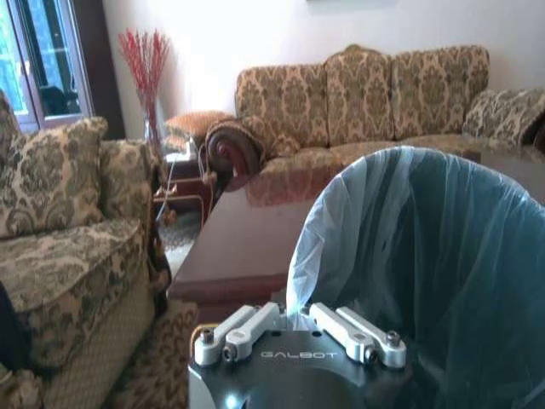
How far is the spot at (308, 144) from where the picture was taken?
About 7.4 ft.
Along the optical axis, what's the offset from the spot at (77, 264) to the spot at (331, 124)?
About 4.6 ft.
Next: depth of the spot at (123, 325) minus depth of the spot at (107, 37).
About -4.6 ft.
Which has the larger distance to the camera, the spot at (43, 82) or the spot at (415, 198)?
The spot at (43, 82).
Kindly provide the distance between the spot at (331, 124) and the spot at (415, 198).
About 6.9 ft.
